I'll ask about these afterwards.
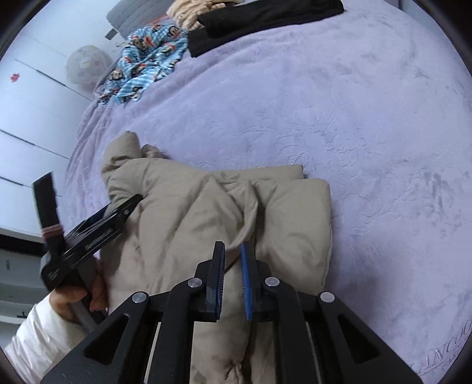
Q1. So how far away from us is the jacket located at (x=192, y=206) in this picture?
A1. 6.6 in

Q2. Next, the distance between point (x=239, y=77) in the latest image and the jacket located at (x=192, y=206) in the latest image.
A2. 11.2 in

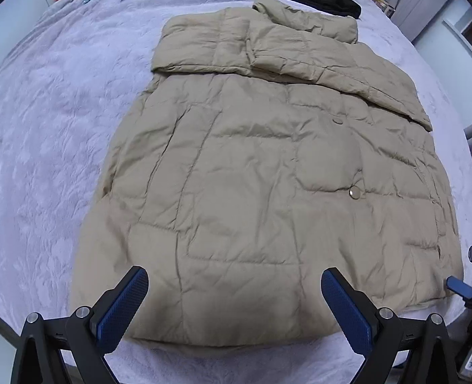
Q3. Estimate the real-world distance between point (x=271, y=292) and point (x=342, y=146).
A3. 7.3 in

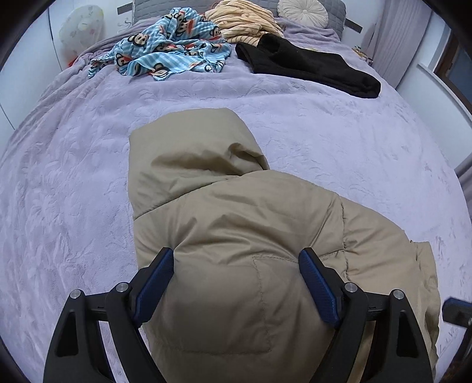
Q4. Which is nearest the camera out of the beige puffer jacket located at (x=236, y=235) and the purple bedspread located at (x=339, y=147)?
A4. the beige puffer jacket

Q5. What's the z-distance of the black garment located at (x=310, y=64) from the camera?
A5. 14.8 in

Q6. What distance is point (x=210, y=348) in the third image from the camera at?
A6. 2.7 in

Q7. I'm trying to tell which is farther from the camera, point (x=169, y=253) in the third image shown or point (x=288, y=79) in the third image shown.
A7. point (x=288, y=79) in the third image shown

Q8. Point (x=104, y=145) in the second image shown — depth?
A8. 9.3 in

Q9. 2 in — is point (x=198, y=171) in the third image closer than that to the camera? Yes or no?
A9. no

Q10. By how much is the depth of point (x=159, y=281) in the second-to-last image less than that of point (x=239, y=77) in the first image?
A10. 5.0 in

